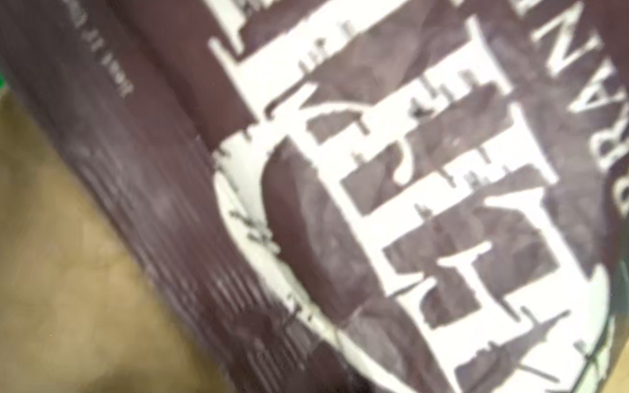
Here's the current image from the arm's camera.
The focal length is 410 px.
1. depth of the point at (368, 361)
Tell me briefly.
Approximately 0.094m.
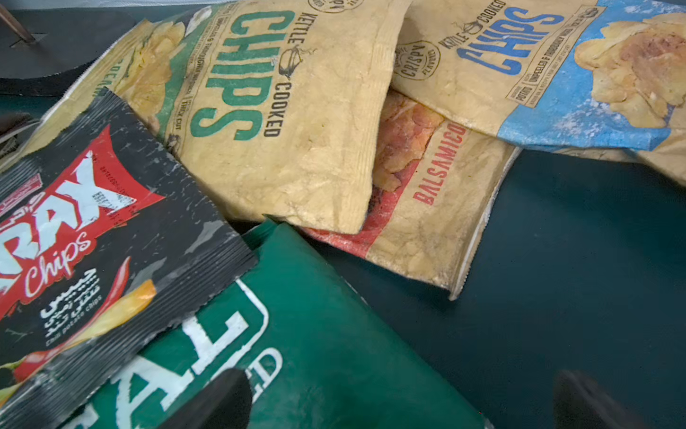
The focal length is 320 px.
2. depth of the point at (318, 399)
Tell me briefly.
Approximately 0.127m.
